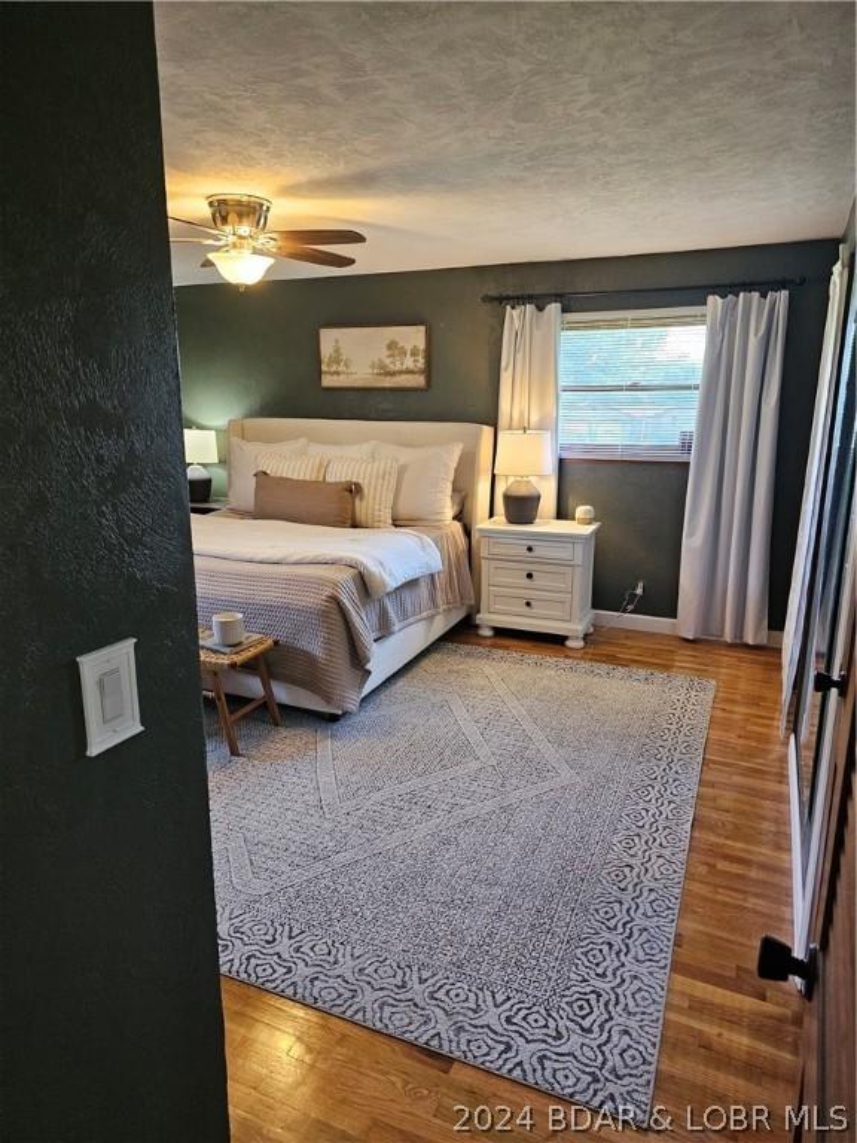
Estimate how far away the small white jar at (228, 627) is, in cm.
300.8
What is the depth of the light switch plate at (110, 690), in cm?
88.8
